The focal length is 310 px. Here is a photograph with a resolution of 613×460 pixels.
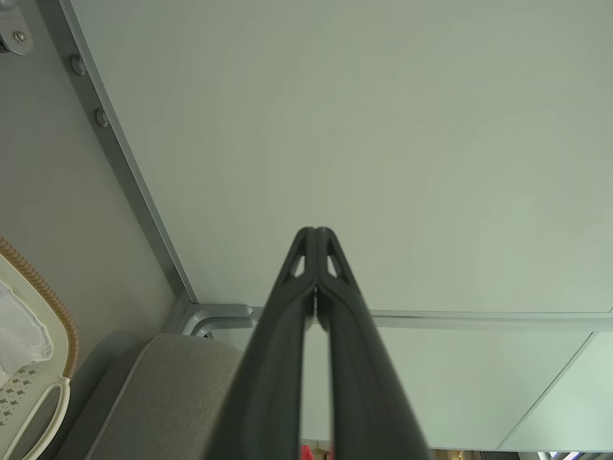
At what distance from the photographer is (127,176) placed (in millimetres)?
711

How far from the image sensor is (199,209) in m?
0.689

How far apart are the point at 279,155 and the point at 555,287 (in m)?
0.702

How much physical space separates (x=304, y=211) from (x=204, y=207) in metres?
0.222

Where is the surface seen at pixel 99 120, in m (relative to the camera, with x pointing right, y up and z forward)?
(-0.423, 0.225, 0.619)

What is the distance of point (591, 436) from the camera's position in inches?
43.20

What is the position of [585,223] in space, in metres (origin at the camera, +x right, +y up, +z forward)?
(0.556, 0.013, 0.599)

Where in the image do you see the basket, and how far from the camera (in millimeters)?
(34, 301), 371 millimeters

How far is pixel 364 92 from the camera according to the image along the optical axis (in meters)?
0.506

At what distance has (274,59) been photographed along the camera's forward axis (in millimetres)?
488

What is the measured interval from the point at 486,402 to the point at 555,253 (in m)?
0.656

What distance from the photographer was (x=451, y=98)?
49.3 centimetres

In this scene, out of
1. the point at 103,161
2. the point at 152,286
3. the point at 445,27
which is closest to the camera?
the point at 445,27

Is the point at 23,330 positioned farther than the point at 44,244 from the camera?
No

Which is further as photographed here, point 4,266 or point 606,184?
point 606,184

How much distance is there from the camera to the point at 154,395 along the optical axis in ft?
1.823

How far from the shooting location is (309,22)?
0.452 m

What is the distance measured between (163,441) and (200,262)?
15.54 inches
